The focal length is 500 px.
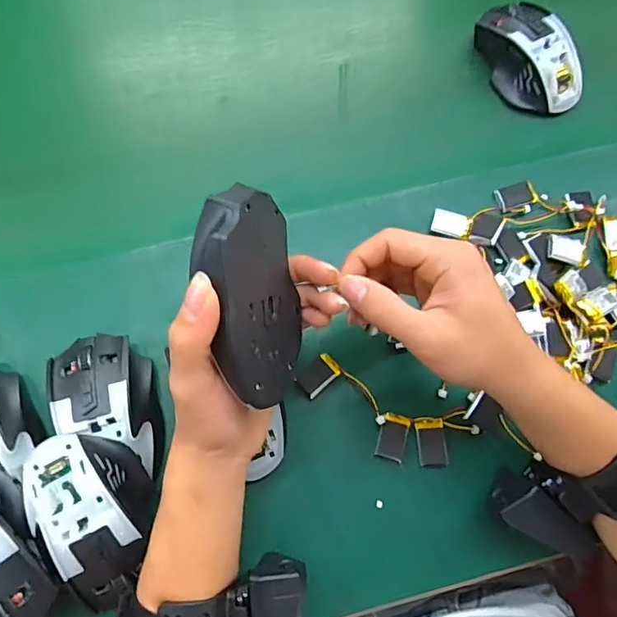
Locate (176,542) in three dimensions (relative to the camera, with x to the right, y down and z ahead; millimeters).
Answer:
(-74, 132, 273)

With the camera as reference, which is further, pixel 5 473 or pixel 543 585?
pixel 543 585

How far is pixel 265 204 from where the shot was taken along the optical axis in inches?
10.47

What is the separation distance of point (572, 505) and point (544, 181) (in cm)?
28.8

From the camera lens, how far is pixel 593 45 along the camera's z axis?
5.170 feet

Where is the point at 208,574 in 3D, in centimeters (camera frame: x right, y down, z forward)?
(-5.9, 15.6, 28.4)

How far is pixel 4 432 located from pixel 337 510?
237 millimetres

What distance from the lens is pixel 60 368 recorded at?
34.9 cm

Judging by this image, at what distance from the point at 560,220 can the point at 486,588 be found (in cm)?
32.0

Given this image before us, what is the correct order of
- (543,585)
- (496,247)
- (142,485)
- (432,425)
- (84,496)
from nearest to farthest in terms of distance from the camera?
(84,496)
(142,485)
(432,425)
(496,247)
(543,585)

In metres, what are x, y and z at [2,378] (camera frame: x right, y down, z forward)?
(-0.222, 0.051, 0.347)

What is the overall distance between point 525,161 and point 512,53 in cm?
9.3

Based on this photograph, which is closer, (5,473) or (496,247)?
(5,473)

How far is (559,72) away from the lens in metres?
0.460

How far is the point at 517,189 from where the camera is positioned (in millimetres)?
431

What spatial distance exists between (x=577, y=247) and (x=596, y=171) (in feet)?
0.304

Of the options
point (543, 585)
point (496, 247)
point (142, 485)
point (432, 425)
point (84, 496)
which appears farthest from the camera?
point (543, 585)

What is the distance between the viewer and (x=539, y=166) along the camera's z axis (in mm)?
473

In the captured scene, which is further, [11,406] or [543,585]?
[543,585]

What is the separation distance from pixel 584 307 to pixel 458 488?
0.542 ft

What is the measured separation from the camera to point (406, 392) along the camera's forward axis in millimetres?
381

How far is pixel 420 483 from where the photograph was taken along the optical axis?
360 millimetres

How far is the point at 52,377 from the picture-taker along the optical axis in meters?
0.344
